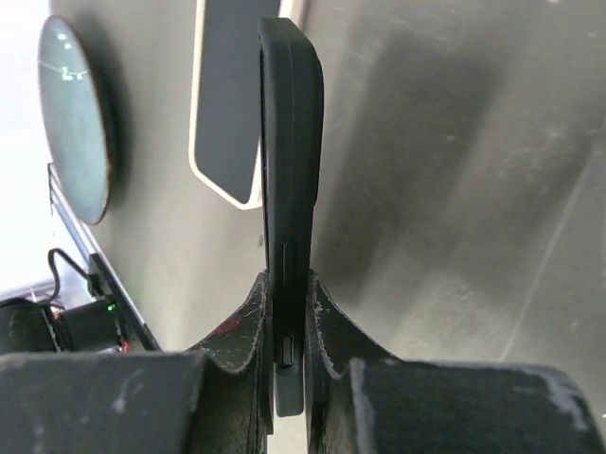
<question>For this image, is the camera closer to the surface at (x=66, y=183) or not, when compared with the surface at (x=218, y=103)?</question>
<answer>no</answer>
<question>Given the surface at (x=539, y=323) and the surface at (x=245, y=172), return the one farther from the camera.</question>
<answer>Looks like the surface at (x=245, y=172).</answer>
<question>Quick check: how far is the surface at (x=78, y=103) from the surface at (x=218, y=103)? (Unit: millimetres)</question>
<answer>About 283 mm, straight-line.</answer>
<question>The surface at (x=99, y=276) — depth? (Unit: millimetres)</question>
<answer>It's roughly 491 mm from the lens.</answer>
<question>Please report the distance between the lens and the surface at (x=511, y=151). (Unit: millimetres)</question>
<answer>Roughly 126 mm from the viewpoint.</answer>
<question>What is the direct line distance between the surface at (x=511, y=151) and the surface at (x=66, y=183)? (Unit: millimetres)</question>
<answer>About 493 mm.</answer>
